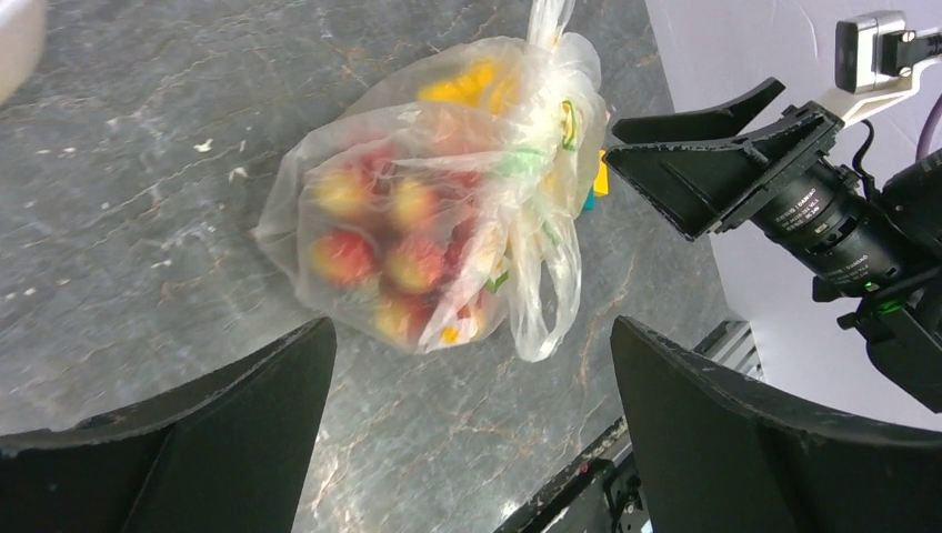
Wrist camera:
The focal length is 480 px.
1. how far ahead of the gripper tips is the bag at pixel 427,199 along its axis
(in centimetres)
14.1 cm
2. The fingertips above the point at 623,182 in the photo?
no
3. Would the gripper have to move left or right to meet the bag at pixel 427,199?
left
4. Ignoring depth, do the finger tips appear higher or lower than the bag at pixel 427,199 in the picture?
lower
